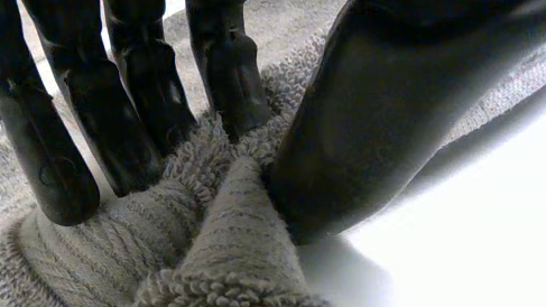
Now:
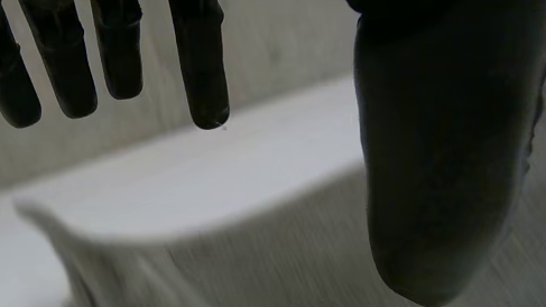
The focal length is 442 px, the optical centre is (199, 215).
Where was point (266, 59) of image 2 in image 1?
out of view
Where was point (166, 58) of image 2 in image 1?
out of view
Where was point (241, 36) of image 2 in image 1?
out of view
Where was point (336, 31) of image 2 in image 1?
out of view
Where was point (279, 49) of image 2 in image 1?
out of view
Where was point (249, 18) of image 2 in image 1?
out of view
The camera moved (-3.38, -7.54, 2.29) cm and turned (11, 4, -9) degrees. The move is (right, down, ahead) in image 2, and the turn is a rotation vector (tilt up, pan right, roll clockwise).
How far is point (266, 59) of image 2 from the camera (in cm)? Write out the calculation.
Match in image 1: out of view, so can't triangulate
Estimated depth ≈ 71.8 cm
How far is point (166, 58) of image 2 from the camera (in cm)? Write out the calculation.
Match in image 1: out of view, so can't triangulate
Estimated depth ≈ 64.1 cm
